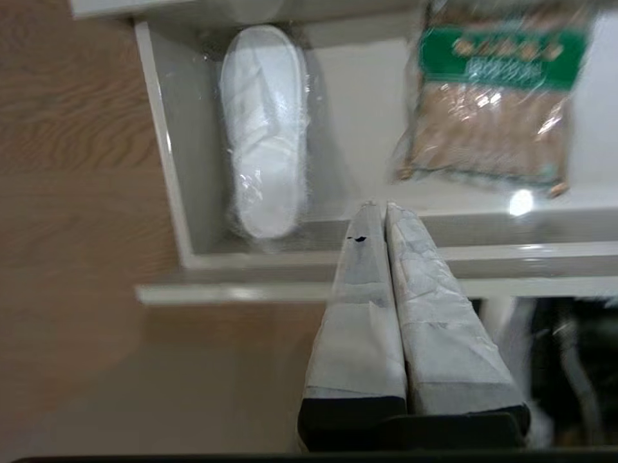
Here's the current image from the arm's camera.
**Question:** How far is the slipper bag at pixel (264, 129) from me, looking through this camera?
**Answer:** approx. 49 centimeters

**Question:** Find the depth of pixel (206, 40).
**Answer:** approx. 53 centimeters

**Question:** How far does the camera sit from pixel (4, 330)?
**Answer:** approx. 132 centimeters

